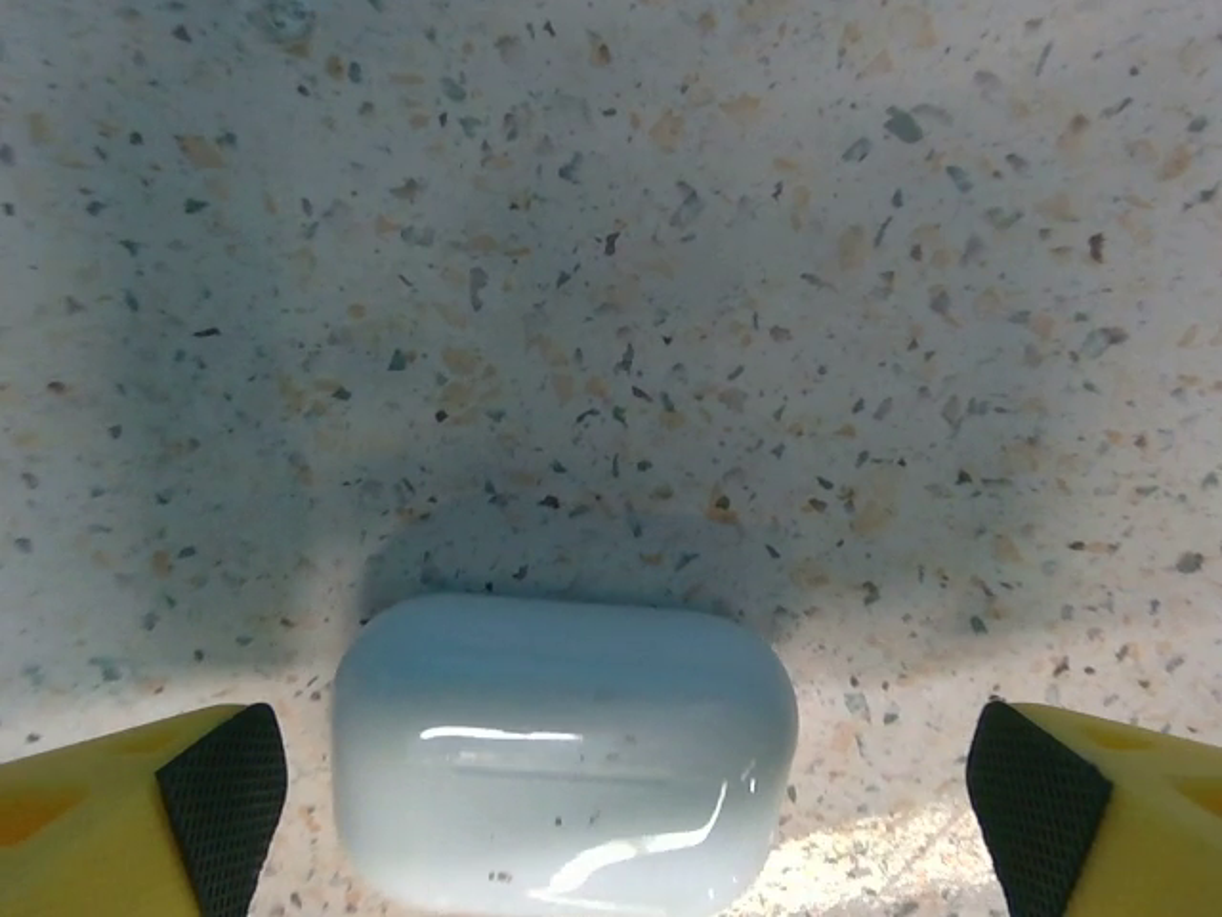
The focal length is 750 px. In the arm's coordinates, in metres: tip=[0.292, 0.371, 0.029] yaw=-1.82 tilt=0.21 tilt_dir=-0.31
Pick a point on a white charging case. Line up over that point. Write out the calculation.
White charging case: pixel (564, 751)
Where the gripper would land: (624, 743)
Error right in the image ≈ -0.007 m
Error up in the image ≈ 0.000 m
Image right, in the arm's axes = (cos(yaw), sin(yaw)) = (cos(-1.82), sin(-1.82)) = (-0.247, -0.969)
Image up, in the arm's axes = (-sin(yaw), cos(yaw)) = (0.969, -0.247)
Move = error right * image right + error up * image up = -0.007 * (-0.247, -0.969) + 0.000 * (0.969, -0.247) = (0.002, 0.007) m
Target = tip + move = (0.292, 0.371) + (0.002, 0.007) = (0.294, 0.378) m
Length of the move = sqrt(0.002^2 + 0.007^2) = 0.007 m
Lined up already (within 0.02 m)? 0.007 < 0.02, so yes
